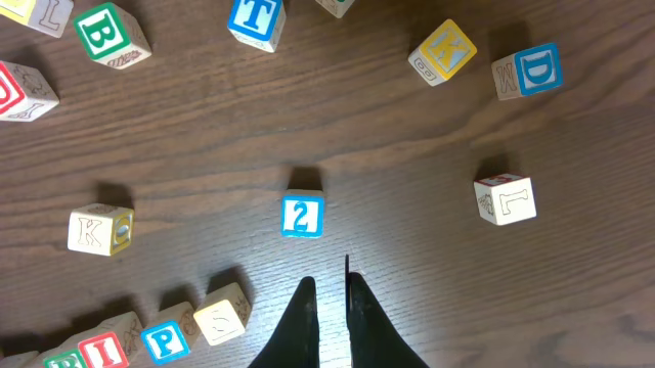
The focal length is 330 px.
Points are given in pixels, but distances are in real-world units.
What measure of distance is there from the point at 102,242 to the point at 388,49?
25.5 cm

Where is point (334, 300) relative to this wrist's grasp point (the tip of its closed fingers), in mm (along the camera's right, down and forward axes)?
(8, 64, 185)

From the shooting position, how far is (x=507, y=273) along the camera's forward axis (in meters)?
0.279

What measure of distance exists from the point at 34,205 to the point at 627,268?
1.624 feet

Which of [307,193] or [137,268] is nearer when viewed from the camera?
[307,193]

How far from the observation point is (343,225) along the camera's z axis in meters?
0.271

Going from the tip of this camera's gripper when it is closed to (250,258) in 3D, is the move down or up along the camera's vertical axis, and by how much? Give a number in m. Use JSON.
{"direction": "down", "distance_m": 0.028}

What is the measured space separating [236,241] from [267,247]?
2.5 cm

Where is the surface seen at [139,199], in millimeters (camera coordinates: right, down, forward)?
(-148, 14, 264)

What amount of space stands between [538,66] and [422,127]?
0.087m

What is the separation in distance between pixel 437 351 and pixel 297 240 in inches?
6.20

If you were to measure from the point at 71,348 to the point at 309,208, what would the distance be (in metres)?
0.215

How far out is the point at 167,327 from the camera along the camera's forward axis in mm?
248

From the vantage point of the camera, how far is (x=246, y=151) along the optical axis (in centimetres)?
26.1

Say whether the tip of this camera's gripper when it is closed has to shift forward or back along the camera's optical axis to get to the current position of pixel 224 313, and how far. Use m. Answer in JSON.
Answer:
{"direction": "forward", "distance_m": 0.152}

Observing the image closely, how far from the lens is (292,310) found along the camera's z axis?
0.072 m

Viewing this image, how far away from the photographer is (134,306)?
277mm

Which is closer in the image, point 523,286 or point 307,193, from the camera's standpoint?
point 307,193

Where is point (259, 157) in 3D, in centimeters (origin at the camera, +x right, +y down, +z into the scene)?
(-5.1, -1.9, 26.2)

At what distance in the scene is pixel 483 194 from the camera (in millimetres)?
254

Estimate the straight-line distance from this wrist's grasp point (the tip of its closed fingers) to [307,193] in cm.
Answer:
15.6

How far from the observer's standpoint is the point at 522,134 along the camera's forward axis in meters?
0.264

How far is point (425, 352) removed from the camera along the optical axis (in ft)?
0.944

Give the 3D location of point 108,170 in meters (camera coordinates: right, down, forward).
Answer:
(-0.170, -0.009, 0.260)
